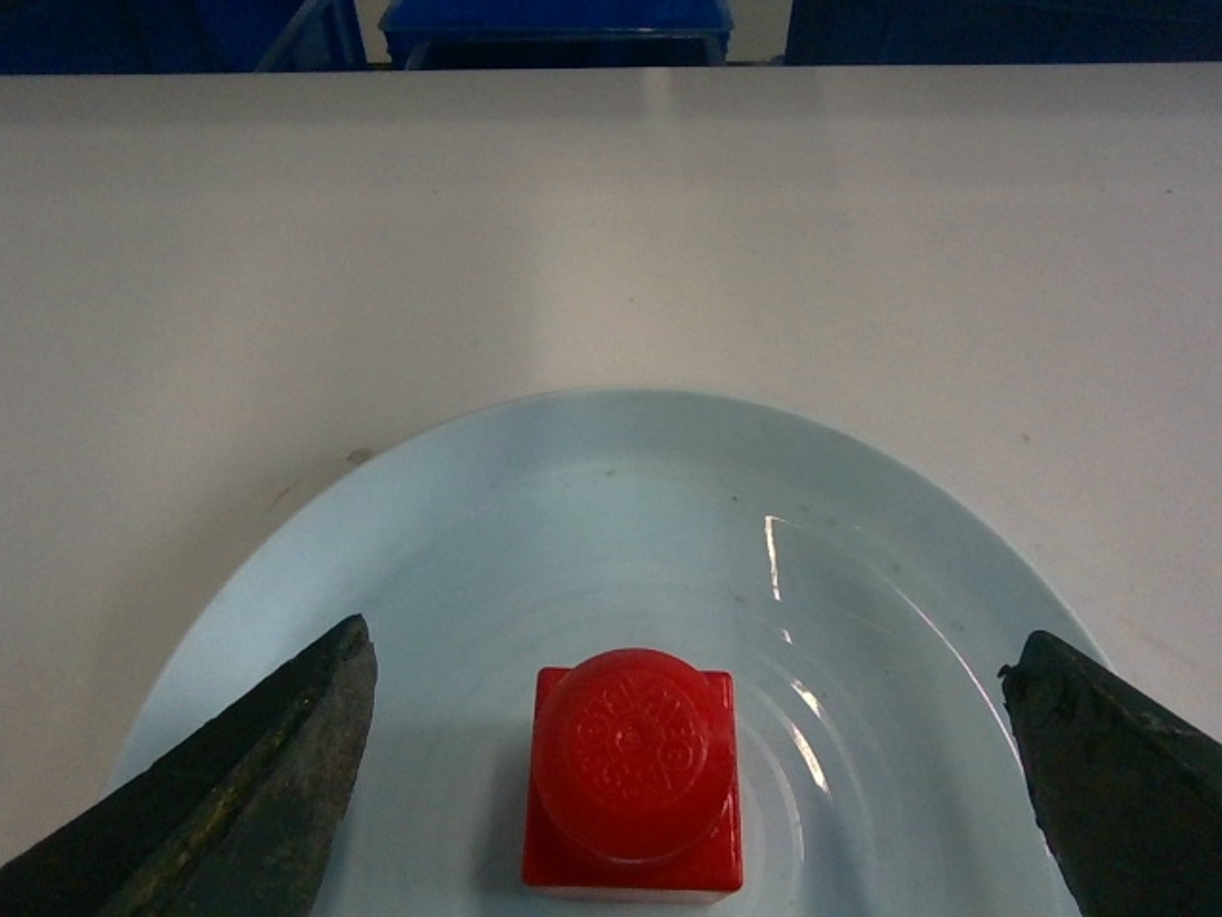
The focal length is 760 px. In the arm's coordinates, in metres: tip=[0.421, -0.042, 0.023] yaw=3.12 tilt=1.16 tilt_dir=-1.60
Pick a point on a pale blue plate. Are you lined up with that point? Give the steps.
Pale blue plate: pixel (571, 518)
Spot straight below the gripper: (693, 652)
Error right in the picture ≈ -0.022 m
Error up in the picture ≈ 0.053 m
Picture right, in the arm's axes = (cos(yaw), sin(yaw)) = (cos(3.12), sin(3.12)) = (-1.000, 0.022)
Picture up, in the arm's axes = (-sin(yaw), cos(yaw)) = (-0.022, -1.000)
Move = error right · picture right + error up · picture up = -0.022 · (-1.000, 0.022) + 0.053 · (-0.022, -1.000) = (0.021, -0.053) m
Goal = tip + move = (0.421, -0.042) + (0.021, -0.053) = (0.442, -0.095) m
Distance to move = √(0.021² + (-0.053)²) = 0.057 m
Lined up (within 0.02 m)? 0.057 ≥ 0.02, so no
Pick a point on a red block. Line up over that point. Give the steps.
Red block: pixel (632, 776)
Spot straight below the gripper: (693, 652)
Error right in the picture ≈ -0.008 m
Error up in the picture ≈ -0.016 m
Picture right, in the arm's axes = (cos(yaw), sin(yaw)) = (cos(3.12), sin(3.12)) = (-1.000, 0.022)
Picture up, in the arm's axes = (-sin(yaw), cos(yaw)) = (-0.022, -1.000)
Move = error right · picture right + error up · picture up = -0.008 · (-1.000, 0.022) + (-0.016) · (-0.022, -1.000) = (0.008, 0.016) m
Goal = tip + move = (0.421, -0.042) + (0.008, 0.016) = (0.429, -0.026) m
Distance to move = √(0.008² + 0.016²) = 0.018 m
Lined up before moving (within 0.02 m)? 0.018 < 0.02, so yes
